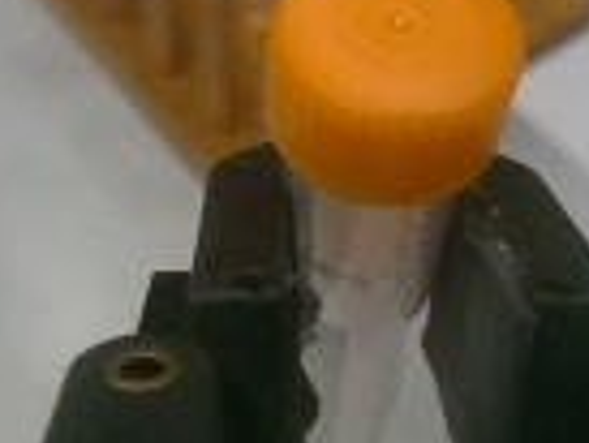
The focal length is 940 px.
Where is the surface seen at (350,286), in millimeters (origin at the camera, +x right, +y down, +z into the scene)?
(5, 6, 87)

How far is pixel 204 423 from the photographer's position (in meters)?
0.065

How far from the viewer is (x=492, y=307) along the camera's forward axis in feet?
0.264

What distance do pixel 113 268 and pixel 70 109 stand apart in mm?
65

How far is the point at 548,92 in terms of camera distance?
1.027ft

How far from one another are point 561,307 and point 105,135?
0.235 meters

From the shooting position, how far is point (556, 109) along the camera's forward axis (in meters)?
0.307

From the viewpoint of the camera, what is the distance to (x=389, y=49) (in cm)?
6.5

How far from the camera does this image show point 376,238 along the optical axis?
80mm

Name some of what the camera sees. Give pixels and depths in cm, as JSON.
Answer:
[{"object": "orange cap", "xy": [389, 79], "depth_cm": 6.5}]

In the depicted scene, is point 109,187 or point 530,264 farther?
point 109,187

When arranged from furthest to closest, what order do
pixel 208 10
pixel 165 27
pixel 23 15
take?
pixel 23 15
pixel 165 27
pixel 208 10

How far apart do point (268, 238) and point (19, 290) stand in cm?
18.8

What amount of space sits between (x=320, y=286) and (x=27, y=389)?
0.168m

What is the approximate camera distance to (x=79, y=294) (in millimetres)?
255

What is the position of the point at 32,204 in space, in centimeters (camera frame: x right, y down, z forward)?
(-7.8, -0.5, 27.4)

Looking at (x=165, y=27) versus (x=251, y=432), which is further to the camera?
(x=165, y=27)

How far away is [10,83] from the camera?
0.304m
